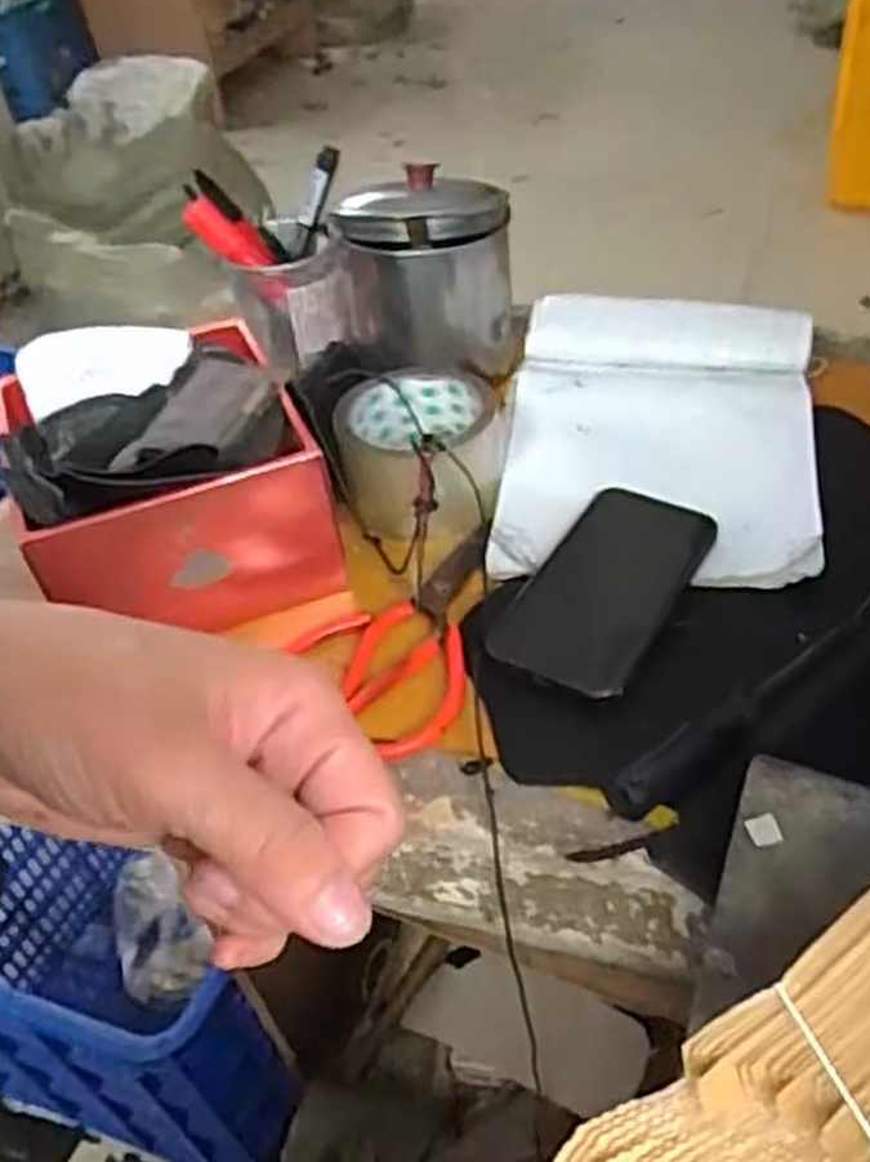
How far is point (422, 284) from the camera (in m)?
0.65
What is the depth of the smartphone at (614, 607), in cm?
55.7
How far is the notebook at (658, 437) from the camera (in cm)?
65.7
